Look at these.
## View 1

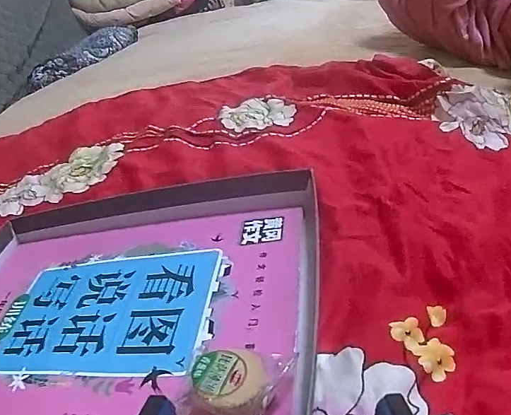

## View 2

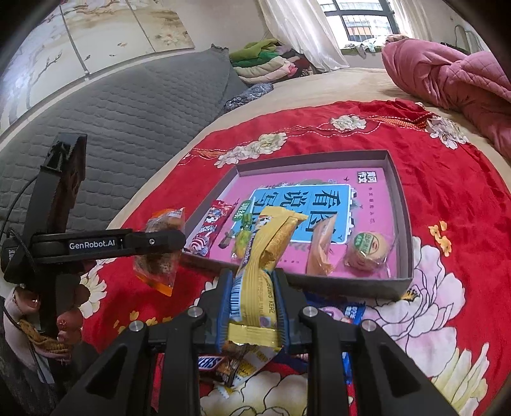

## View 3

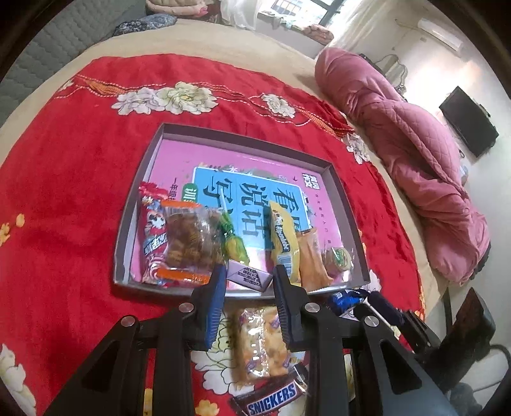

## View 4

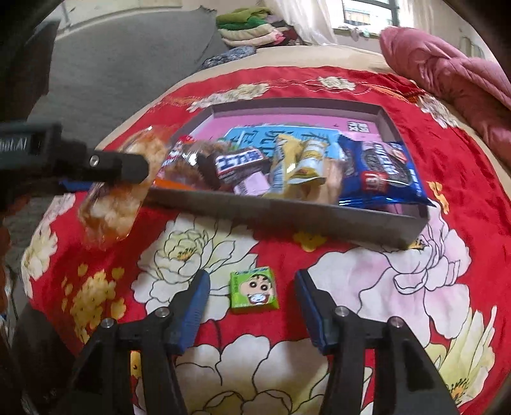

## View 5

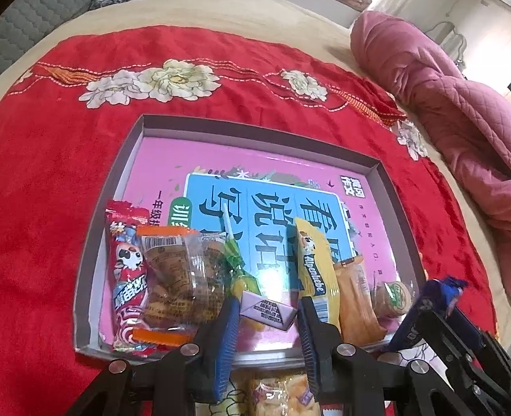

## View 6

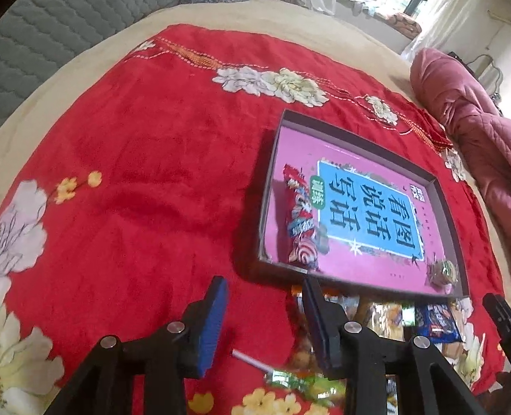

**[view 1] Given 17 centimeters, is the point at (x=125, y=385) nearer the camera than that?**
No.

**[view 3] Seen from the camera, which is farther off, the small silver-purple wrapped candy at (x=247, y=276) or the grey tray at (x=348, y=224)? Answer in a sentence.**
Depth comparison of the small silver-purple wrapped candy at (x=247, y=276) and the grey tray at (x=348, y=224): the farther is the grey tray.

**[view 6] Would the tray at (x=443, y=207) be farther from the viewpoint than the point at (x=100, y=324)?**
Yes.

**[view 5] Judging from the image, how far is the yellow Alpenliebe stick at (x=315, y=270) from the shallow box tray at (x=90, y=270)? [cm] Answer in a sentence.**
The actual distance between the yellow Alpenliebe stick at (x=315, y=270) and the shallow box tray at (x=90, y=270) is close to 16.9 centimeters.

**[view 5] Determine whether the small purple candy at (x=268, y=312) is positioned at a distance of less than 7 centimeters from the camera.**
No.

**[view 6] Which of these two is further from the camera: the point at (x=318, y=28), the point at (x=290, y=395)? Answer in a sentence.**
Depth comparison of the point at (x=318, y=28) and the point at (x=290, y=395): the farther is the point at (x=318, y=28).

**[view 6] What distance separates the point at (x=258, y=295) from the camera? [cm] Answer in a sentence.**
From the lens, the point at (x=258, y=295) is about 18.3 centimeters away.

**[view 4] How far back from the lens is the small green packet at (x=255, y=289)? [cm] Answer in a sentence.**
From the lens, the small green packet at (x=255, y=289) is about 12.6 centimeters away.

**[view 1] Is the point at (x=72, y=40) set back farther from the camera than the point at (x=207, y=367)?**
Yes.

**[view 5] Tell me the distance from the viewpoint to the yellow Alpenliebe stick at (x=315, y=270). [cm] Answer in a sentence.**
The yellow Alpenliebe stick at (x=315, y=270) appears at a camera distance of 18.1 centimeters.

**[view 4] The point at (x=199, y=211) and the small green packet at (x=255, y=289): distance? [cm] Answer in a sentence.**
The direct distance between the point at (x=199, y=211) and the small green packet at (x=255, y=289) works out to 9.3 centimeters.

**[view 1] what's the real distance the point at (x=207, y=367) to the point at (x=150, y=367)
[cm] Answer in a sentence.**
The vector from the point at (x=207, y=367) to the point at (x=150, y=367) has a length of 5.6 centimeters.

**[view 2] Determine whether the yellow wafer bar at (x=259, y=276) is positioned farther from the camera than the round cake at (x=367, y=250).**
No.

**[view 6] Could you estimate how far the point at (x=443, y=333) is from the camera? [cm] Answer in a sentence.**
The camera sees the point at (x=443, y=333) at a depth of 16.1 centimeters.

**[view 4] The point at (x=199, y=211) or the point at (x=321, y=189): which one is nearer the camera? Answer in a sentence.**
Comparing the point at (x=199, y=211) with the point at (x=321, y=189), the nearer to the camera is the point at (x=321, y=189).

